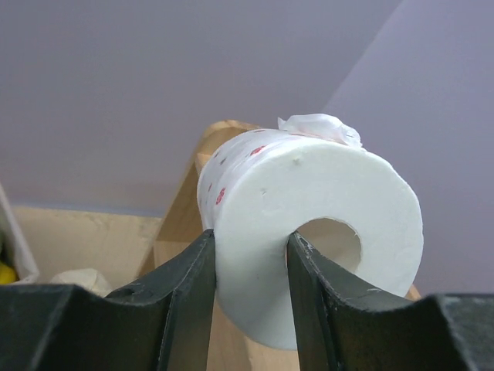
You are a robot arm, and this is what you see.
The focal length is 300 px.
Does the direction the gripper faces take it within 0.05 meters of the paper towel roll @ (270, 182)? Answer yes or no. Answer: Yes.
